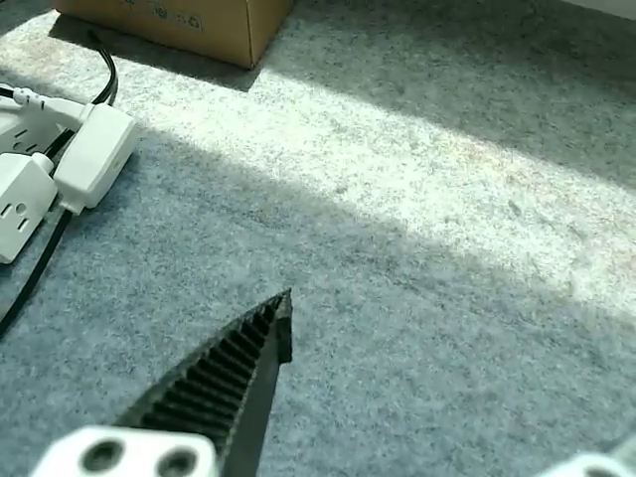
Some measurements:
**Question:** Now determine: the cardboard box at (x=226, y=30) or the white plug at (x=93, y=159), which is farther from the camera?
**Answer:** The cardboard box.

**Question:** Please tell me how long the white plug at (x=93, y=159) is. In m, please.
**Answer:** 0.054 m.

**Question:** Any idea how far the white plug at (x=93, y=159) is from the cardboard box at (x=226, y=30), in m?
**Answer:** 0.119 m.

